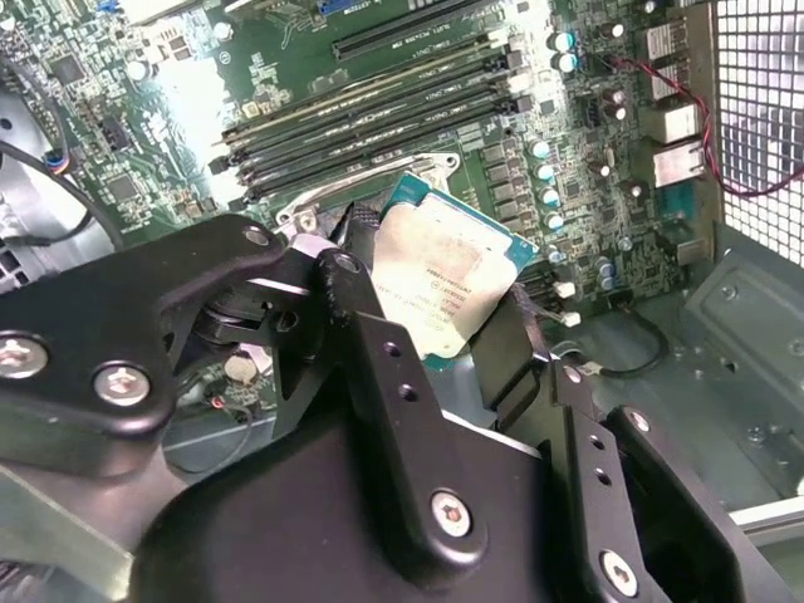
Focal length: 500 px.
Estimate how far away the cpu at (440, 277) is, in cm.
15.4
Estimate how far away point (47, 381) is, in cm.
5.7
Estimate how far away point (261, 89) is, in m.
0.243
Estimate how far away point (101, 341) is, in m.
0.066
